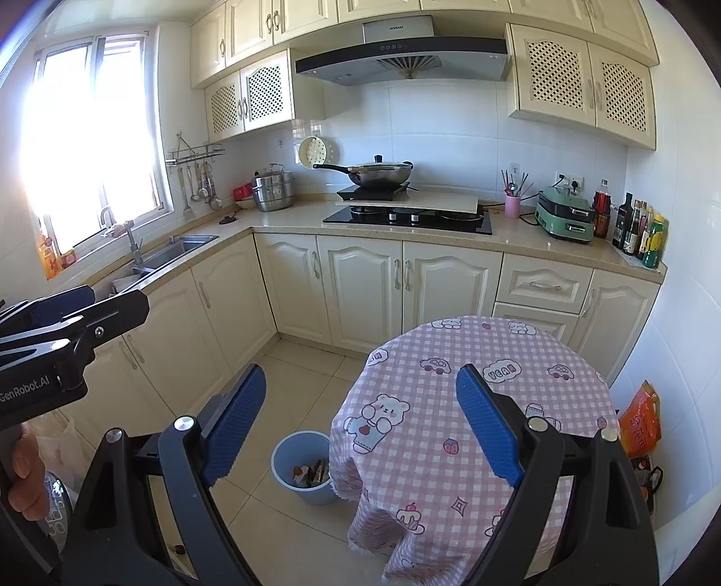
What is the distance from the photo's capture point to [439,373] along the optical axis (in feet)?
1.783

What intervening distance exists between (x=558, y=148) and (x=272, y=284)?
5.834 ft

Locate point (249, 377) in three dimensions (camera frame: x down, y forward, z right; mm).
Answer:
(34, 102, -45)

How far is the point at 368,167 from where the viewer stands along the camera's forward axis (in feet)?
3.927

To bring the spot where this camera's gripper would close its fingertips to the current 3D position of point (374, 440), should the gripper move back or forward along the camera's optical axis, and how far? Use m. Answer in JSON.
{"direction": "forward", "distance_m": 0.293}

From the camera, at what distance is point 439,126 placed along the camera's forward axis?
1270mm

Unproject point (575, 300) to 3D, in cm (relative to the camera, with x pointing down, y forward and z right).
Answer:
(3.1, 89.0, 88.7)

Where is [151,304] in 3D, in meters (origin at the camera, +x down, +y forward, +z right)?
(0.048, 0.873, -0.825)

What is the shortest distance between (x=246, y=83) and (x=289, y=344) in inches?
66.35

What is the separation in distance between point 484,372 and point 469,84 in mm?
1418

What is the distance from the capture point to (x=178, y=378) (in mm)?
1026

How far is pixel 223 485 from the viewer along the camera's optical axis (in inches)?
35.00

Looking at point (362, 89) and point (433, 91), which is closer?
point (433, 91)

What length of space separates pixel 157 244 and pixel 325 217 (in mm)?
1023

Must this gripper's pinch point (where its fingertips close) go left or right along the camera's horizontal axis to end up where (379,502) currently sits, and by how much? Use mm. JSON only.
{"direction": "right", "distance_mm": 27}

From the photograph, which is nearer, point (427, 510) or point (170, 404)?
point (427, 510)

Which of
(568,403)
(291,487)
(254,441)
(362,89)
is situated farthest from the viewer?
(362,89)

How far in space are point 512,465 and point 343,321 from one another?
139.3cm

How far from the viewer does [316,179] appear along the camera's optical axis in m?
1.716

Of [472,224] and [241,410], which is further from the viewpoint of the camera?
[472,224]

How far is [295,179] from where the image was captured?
1.765 m

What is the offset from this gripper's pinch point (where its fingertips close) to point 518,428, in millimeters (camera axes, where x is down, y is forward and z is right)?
(10, -54, 53)

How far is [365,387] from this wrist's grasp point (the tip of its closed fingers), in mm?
427

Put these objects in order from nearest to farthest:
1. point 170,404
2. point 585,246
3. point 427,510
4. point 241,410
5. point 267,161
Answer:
point 241,410, point 427,510, point 585,246, point 170,404, point 267,161

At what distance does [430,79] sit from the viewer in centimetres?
114.0

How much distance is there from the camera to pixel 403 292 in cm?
121.8

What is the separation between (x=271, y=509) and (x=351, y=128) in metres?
1.978
